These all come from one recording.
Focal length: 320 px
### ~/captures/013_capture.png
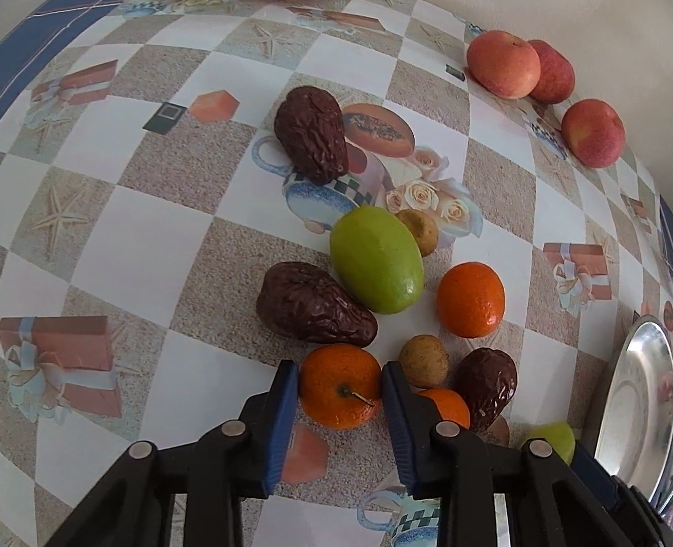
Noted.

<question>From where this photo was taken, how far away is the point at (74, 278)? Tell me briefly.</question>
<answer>Somewhere near 12.4 cm.</answer>
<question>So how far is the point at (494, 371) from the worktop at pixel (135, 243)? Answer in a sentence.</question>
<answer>That's roughly 19.1 cm.</answer>
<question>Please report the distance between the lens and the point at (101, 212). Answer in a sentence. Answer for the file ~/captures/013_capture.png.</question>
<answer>It's about 13.6 cm away.</answer>
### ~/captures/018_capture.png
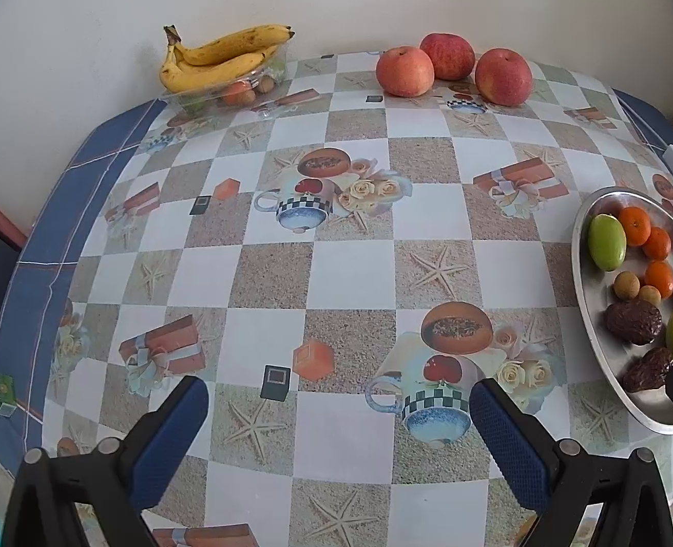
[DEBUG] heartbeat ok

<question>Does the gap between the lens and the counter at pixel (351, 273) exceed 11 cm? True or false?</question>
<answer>true</answer>
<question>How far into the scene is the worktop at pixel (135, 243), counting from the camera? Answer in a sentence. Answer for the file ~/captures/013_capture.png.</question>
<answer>It's roughly 13.8 cm from the lens.</answer>
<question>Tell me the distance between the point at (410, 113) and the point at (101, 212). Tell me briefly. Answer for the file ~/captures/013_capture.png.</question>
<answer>Roughly 20.6 cm.</answer>
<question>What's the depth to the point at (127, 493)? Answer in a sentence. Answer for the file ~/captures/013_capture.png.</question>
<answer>I'd say 4.4 cm.</answer>
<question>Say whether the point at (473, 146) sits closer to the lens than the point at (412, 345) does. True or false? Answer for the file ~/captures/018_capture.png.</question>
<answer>false</answer>
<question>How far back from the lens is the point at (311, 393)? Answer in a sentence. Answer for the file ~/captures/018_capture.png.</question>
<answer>That's 20.4 cm.</answer>
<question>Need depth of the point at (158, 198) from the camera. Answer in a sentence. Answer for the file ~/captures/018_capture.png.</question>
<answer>Its depth is about 32.4 cm.</answer>
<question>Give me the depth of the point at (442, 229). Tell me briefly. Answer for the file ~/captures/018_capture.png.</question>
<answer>25.1 cm.</answer>
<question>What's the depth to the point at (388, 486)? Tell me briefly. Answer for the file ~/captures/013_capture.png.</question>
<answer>Maybe 13.2 cm.</answer>
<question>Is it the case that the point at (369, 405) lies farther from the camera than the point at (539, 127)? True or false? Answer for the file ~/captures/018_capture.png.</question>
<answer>false</answer>
